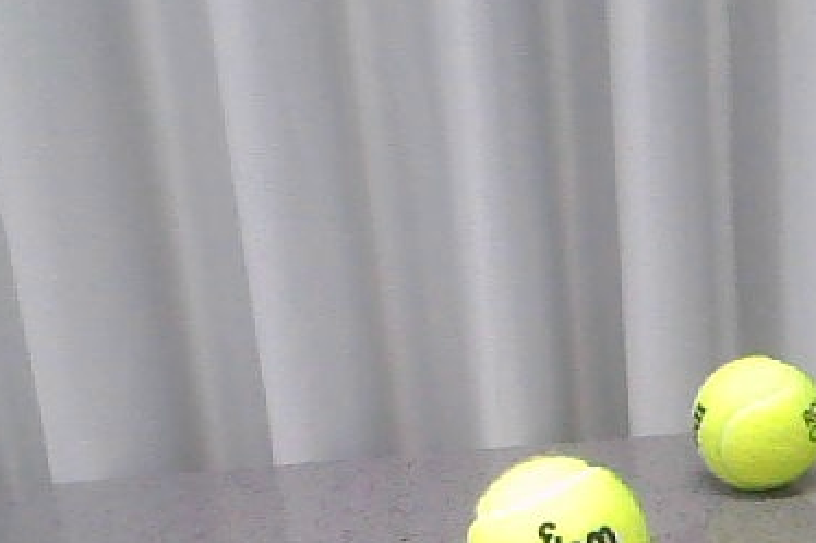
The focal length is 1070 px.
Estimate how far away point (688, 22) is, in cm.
61.8
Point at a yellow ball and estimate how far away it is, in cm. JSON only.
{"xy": [756, 415], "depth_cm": 51.5}
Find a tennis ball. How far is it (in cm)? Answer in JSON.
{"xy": [557, 513], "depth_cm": 37.5}
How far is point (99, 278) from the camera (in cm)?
65.5
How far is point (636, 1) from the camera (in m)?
0.604
